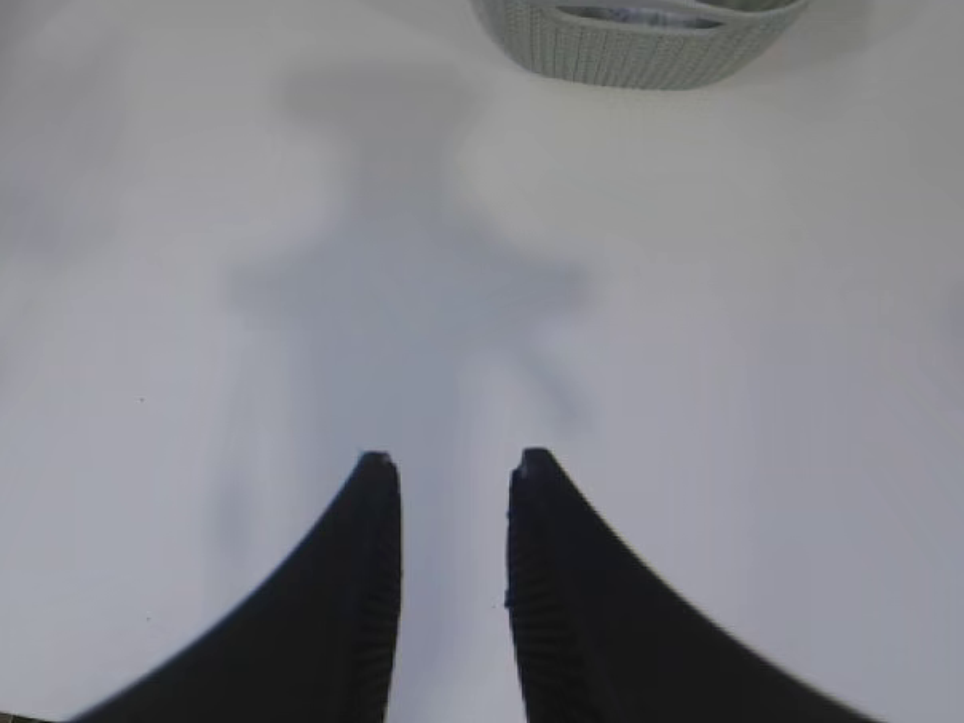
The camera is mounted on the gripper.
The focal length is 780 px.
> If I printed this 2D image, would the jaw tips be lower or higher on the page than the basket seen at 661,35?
lower
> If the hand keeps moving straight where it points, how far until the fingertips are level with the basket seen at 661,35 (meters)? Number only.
0.238
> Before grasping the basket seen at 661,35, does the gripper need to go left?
no
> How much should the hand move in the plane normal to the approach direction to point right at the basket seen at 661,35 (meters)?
right: 0.092; up: 0.042
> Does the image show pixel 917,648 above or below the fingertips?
below
